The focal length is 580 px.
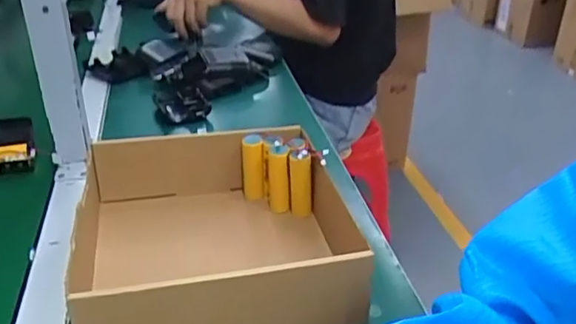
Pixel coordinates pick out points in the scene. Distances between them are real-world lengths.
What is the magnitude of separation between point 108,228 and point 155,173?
0.087m

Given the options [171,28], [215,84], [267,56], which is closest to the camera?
[215,84]

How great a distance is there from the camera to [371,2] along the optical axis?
1.190 metres

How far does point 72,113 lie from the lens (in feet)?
2.222

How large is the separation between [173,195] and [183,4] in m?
0.558

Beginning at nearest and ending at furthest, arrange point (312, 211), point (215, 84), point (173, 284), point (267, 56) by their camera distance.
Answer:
point (173, 284), point (312, 211), point (215, 84), point (267, 56)

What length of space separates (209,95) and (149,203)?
282 mm

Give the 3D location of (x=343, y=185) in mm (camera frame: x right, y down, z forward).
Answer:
(56, 23, 579)

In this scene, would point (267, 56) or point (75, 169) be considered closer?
point (75, 169)

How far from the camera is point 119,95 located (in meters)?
0.890

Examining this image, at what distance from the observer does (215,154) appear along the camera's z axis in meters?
0.618

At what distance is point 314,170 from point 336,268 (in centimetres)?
17.2

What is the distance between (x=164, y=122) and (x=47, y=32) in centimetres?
21.6

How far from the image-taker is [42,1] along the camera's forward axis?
0.615 m

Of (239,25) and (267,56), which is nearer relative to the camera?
(267,56)

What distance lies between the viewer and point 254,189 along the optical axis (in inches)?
24.83

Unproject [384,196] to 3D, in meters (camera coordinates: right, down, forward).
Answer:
(0.258, 0.092, 1.543)

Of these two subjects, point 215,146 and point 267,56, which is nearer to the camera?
point 215,146

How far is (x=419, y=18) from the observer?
178.6 centimetres

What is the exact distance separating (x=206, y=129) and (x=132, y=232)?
0.221 meters

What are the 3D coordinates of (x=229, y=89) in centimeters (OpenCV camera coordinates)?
(-9.2, -11.4, 89.9)

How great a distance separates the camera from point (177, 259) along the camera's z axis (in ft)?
2.187

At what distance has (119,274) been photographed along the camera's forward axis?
653mm
